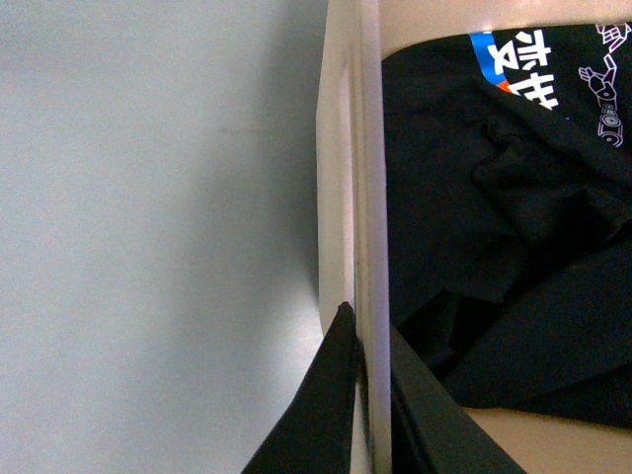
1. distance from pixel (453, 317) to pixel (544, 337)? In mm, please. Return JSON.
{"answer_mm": 48}
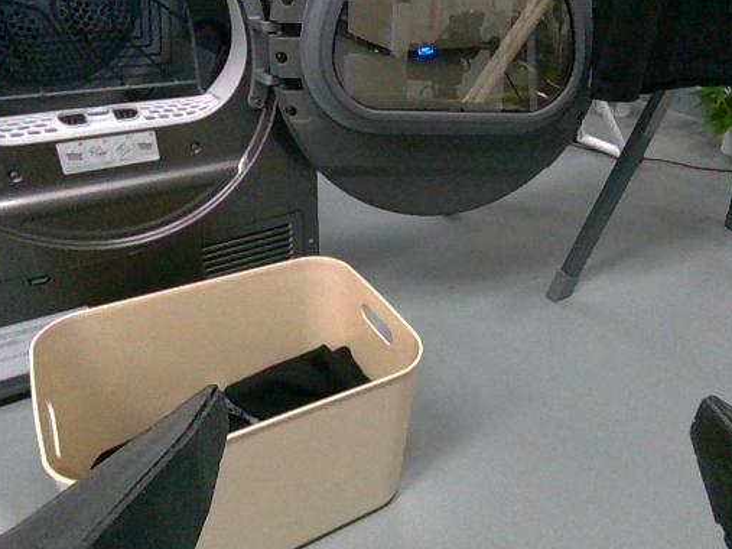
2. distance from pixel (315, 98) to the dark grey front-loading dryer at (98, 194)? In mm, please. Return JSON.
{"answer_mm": 328}
